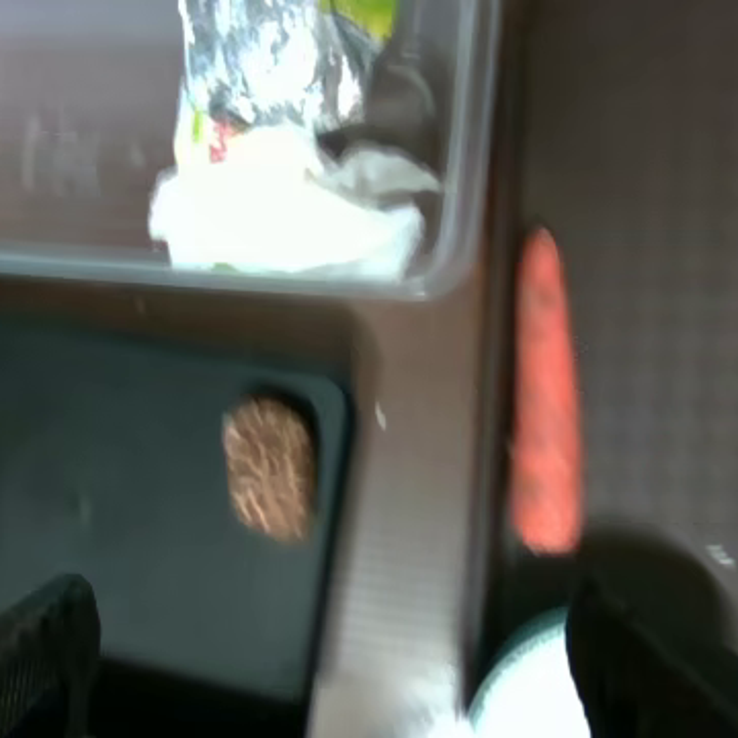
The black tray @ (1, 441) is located 29.0 centimetres from the end effector's fingertips.
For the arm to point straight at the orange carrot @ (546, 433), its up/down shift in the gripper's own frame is 7.2 centimetres down.
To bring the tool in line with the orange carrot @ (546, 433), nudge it right.
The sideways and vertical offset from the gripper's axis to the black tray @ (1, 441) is 16.6 centimetres left and 10.7 centimetres down.
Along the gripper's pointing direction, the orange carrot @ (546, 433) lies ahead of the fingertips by 16.4 centimetres.
